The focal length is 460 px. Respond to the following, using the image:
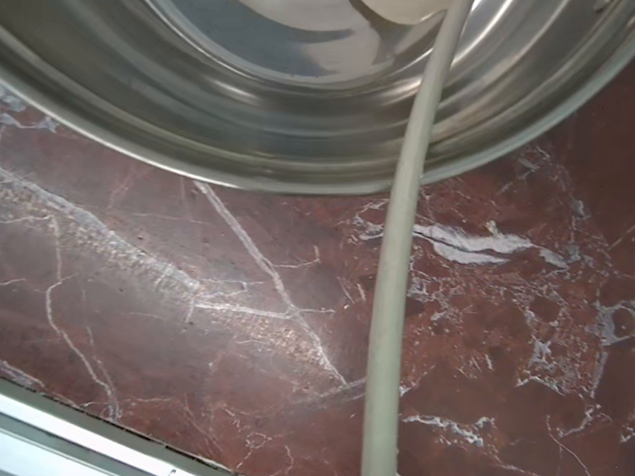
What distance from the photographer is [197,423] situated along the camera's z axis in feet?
0.910

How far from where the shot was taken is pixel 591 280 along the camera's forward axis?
26.6 centimetres

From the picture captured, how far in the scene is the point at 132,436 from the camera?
0.283m

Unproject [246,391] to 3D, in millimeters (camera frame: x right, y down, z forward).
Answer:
(-39, 83, 274)

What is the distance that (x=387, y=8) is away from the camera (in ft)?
0.692

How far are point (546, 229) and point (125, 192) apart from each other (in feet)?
0.766

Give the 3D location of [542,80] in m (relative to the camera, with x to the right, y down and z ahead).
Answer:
(0.074, -0.048, 0.144)

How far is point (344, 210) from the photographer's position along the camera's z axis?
0.839 ft

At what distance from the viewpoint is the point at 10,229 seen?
10.00 inches

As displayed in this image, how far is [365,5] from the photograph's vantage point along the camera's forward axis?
9.20 inches

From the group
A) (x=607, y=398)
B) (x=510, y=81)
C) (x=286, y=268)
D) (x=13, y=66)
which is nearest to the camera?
(x=13, y=66)

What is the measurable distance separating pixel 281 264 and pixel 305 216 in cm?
2.8

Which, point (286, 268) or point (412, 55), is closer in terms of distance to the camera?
point (412, 55)

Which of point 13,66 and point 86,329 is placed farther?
point 86,329

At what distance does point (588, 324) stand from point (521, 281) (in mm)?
56

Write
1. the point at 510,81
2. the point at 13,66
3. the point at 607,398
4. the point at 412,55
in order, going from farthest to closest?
the point at 607,398, the point at 412,55, the point at 510,81, the point at 13,66

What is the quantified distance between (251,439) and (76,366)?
102 millimetres

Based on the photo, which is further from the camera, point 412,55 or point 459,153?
point 412,55

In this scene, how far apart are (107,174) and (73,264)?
4.7cm

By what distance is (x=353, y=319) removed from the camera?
26.8cm

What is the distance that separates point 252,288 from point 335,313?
48 mm

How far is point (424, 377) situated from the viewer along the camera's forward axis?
0.276 metres

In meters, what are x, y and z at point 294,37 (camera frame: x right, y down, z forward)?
(-0.010, -0.093, 0.236)
